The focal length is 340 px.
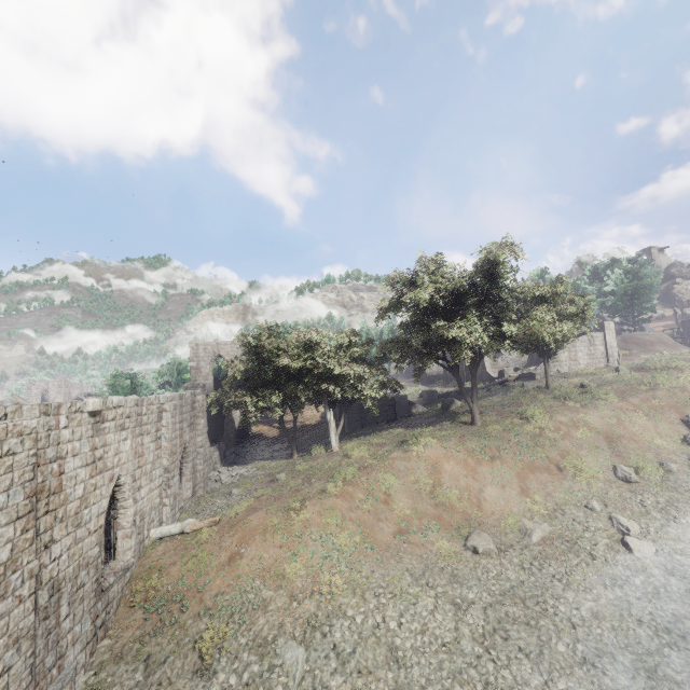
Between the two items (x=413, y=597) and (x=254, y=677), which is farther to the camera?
(x=413, y=597)

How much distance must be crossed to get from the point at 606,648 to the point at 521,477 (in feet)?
28.2

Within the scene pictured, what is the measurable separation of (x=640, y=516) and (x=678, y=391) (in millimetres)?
14424

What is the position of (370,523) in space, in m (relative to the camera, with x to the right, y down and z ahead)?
(1.12, 7.86, 15.20)

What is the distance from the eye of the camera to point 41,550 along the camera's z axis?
28.2 ft

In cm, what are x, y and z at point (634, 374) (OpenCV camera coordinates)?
(2470, 253, 2944)

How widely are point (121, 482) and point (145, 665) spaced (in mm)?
5484

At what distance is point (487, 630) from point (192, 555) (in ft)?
34.9

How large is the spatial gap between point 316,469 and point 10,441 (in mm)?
15166

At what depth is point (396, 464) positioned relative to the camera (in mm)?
18688

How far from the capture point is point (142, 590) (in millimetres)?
12086

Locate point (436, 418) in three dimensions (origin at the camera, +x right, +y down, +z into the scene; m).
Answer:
(7.19, 5.83, 27.22)

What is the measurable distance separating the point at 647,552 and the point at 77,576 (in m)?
20.4

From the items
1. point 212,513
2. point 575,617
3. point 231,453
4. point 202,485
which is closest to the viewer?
point 575,617

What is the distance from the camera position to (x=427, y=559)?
13844mm

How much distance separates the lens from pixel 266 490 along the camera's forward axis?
738 inches

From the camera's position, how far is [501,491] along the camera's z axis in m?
17.8

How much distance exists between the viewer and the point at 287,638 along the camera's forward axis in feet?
34.5

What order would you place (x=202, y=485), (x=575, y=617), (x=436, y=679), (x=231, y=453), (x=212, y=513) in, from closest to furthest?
(x=436, y=679) → (x=575, y=617) → (x=212, y=513) → (x=202, y=485) → (x=231, y=453)

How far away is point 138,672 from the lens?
9867mm

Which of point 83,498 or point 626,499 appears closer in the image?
point 83,498

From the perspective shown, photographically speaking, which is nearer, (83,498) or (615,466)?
(83,498)

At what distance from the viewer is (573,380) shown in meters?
31.9
